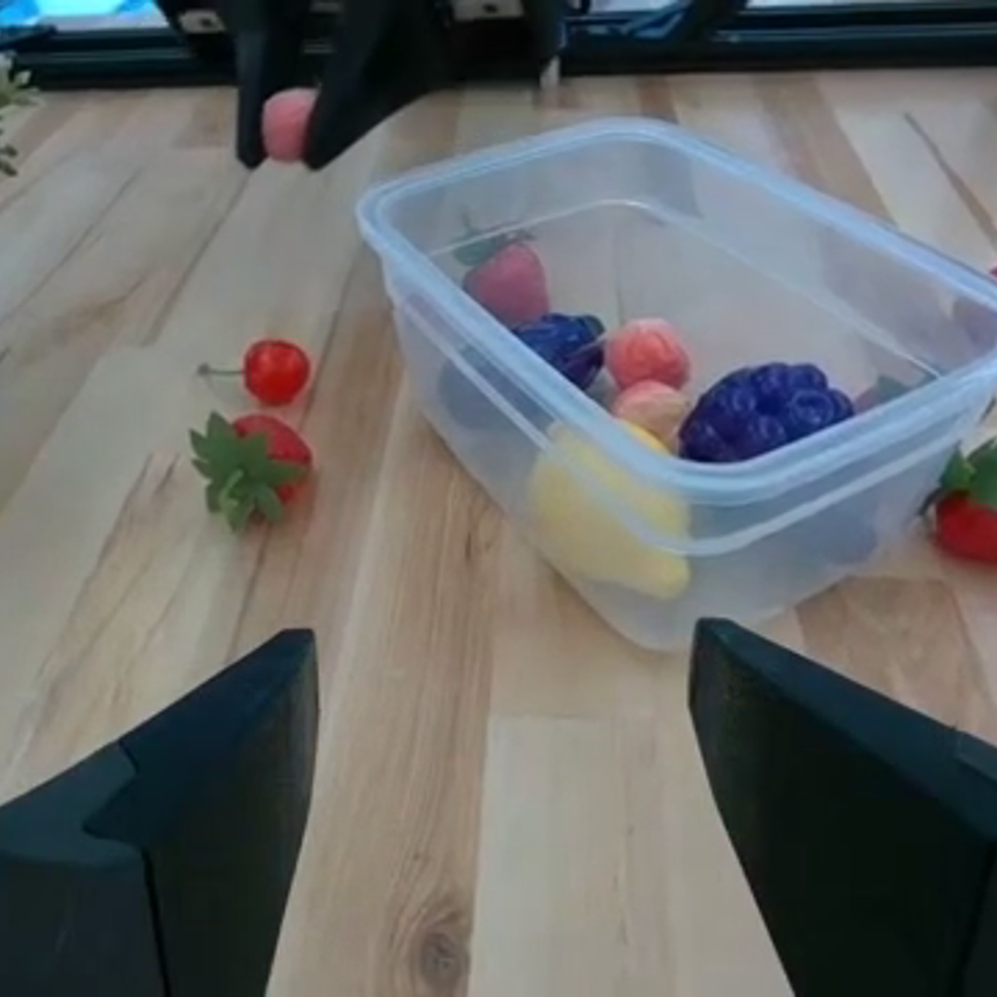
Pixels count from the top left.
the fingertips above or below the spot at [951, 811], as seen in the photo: Above.
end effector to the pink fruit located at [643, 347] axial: 8.6 in.
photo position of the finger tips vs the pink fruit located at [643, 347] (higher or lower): Lower.
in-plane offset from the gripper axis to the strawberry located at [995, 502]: Right 6.1 in, down 1.2 in.
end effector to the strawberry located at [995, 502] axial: 5.7 in.
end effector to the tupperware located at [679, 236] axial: 9.2 in.
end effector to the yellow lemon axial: 4.9 in.
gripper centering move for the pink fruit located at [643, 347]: Right 2.7 in, up 0.0 in.
